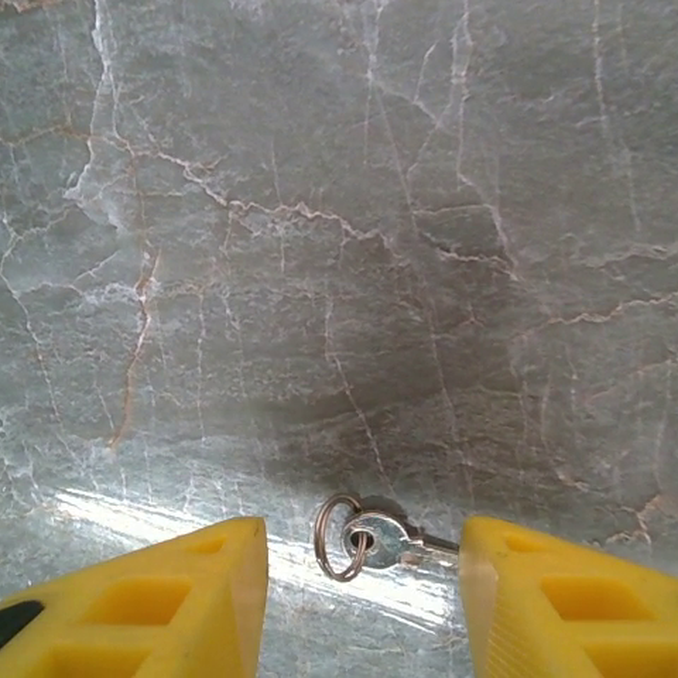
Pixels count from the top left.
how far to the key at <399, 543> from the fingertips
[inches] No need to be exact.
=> 1
